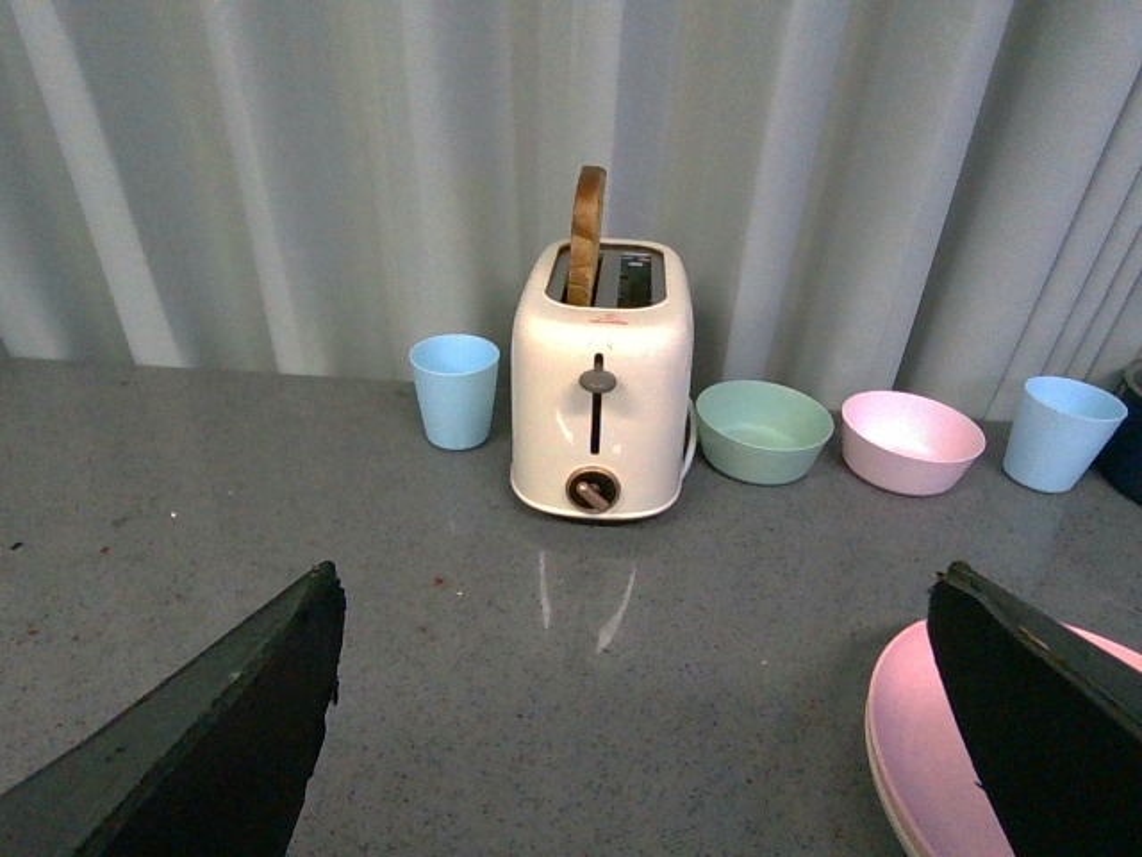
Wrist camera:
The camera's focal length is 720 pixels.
Which do you think is wider in real life, the toaster or the blue cup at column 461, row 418?
toaster
For the toaster at column 604, row 432 to reach the location of the blue cup at column 461, row 418, what distances along the camera's left/right, up/down and forward/back are needed? Report lengths in mm.
left 120 / up 14 / forward 130
